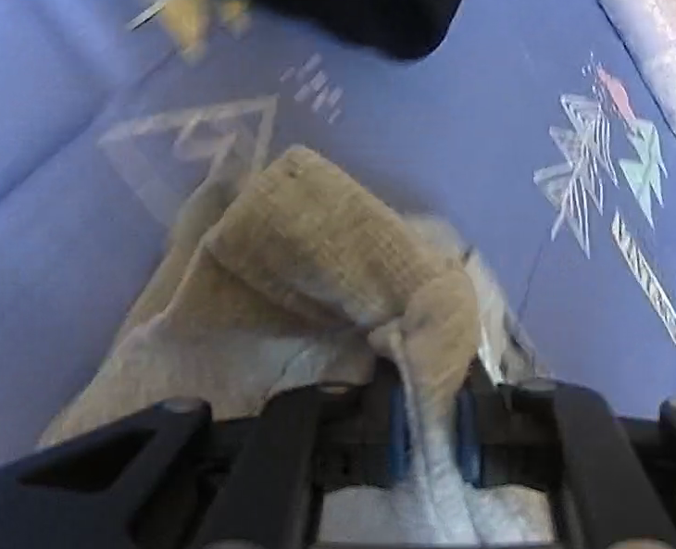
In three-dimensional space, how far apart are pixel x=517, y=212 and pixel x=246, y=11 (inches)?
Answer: 9.0 in
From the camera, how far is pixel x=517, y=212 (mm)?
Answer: 444 mm
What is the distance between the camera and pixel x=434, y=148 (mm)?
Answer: 395 mm
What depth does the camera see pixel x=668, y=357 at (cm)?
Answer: 57.5 cm
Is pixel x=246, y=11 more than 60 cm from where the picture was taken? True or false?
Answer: false
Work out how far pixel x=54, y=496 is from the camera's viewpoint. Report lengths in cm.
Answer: 7.0 cm
